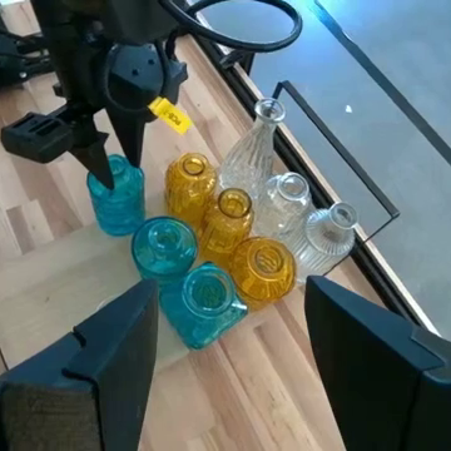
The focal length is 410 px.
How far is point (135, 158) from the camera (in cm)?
42.5
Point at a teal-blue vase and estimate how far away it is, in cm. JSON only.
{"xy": [118, 204], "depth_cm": 43.5}
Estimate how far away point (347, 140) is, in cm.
178.9
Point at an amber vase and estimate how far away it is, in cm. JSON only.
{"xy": [191, 177], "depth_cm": 44.9}
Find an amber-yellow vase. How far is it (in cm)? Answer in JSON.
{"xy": [263, 262], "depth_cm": 40.9}
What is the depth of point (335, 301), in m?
0.087
